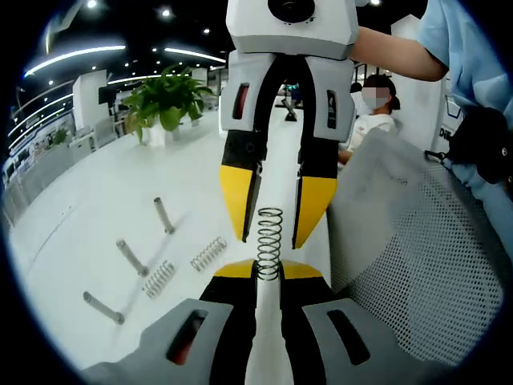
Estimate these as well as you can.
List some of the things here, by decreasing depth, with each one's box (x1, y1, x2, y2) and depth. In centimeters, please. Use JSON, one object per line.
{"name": "green potted plant", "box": [123, 66, 212, 146], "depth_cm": 43.7}
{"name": "gray metal rod", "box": [154, 197, 175, 234], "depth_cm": 21.5}
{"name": "gray metal rod", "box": [116, 239, 148, 277], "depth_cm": 15.0}

